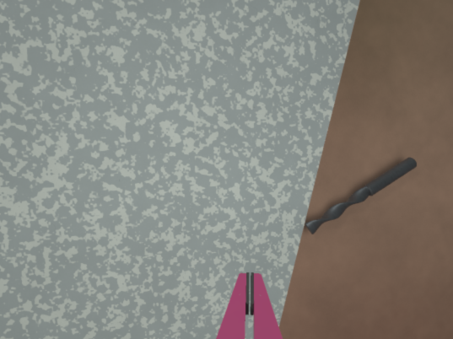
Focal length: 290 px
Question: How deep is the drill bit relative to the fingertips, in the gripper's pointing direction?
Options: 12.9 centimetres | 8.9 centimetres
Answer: 12.9 centimetres

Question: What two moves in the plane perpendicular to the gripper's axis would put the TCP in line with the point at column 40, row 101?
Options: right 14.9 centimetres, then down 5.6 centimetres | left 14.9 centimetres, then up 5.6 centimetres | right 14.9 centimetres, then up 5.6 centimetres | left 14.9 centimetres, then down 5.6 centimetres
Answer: left 14.9 centimetres, then up 5.6 centimetres

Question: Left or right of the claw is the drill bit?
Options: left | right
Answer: right

